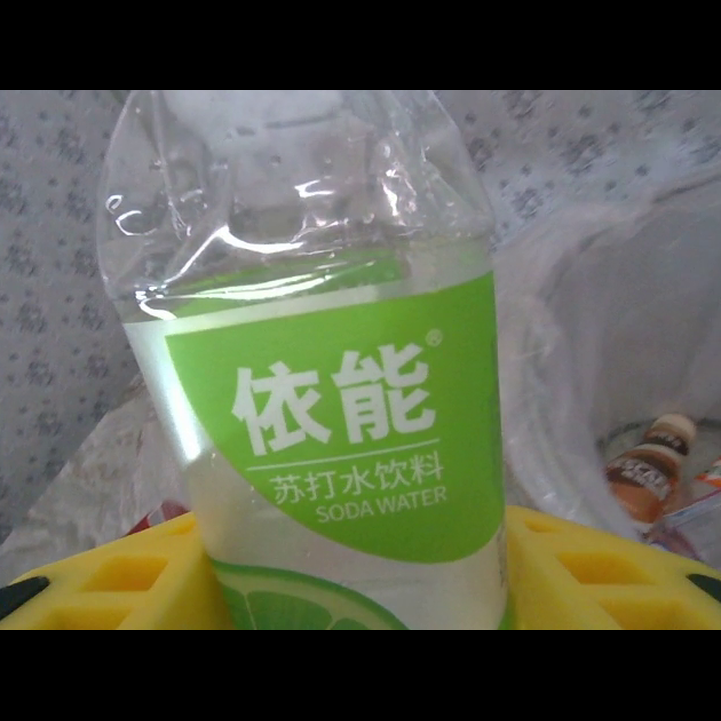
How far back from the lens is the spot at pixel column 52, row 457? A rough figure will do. 74 centimetres.
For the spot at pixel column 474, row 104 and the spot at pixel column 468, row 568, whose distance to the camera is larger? The spot at pixel column 474, row 104.
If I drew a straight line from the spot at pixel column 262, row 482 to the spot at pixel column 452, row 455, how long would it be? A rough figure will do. 3 centimetres.
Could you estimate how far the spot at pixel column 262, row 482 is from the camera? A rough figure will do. 6 centimetres.
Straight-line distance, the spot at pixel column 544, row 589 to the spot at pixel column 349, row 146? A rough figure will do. 7 centimetres.
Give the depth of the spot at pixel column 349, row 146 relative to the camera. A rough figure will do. 6 centimetres.
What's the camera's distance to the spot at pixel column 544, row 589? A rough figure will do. 6 centimetres.
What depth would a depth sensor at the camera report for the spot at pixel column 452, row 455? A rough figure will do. 6 centimetres.
